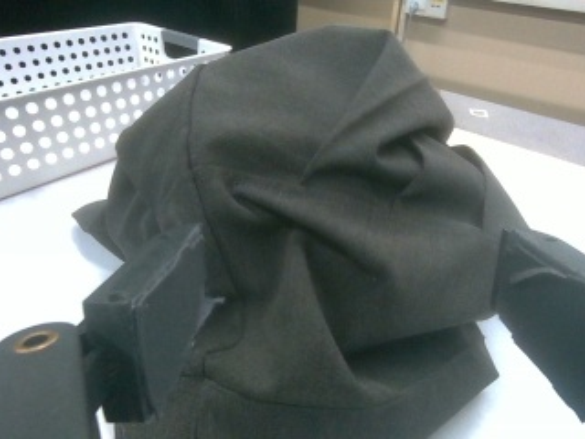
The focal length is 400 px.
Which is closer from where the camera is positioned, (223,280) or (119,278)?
(119,278)

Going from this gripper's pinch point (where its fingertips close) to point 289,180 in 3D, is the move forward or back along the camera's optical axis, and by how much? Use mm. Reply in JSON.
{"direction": "forward", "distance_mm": 59}

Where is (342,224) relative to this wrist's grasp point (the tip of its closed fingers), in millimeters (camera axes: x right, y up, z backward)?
(6, 7, -55)

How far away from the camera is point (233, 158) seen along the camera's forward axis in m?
0.166

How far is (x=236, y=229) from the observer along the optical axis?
0.544 feet

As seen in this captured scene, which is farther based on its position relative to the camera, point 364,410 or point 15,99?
point 15,99

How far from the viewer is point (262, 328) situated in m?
0.164

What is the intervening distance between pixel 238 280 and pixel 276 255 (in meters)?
0.020

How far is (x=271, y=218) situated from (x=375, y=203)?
48 mm

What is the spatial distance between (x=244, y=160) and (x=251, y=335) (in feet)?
0.239

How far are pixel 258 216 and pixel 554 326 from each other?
4.55 inches

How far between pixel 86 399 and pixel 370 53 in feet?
0.605

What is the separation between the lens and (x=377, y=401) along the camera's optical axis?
14.6cm

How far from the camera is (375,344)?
172 millimetres

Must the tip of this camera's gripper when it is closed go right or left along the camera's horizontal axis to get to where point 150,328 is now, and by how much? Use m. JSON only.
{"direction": "left", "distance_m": 0.039}

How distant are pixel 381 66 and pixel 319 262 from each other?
0.097 m

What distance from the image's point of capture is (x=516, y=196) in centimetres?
37.0

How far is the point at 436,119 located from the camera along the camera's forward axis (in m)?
0.194

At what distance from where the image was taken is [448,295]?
0.555 feet

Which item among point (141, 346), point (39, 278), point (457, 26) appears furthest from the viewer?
point (457, 26)

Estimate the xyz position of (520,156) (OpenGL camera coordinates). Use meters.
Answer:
(0.283, 0.078, -0.477)

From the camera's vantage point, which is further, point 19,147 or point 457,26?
point 457,26

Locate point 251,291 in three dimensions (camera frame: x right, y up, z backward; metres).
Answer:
(-0.017, -0.031, -0.172)

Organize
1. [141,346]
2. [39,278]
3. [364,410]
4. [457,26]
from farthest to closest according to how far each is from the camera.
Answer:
1. [457,26]
2. [39,278]
3. [364,410]
4. [141,346]

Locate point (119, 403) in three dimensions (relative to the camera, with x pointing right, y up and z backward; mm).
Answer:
(-30, -32, -70)

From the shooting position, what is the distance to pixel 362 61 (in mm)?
189

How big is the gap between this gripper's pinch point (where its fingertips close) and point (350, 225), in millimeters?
56
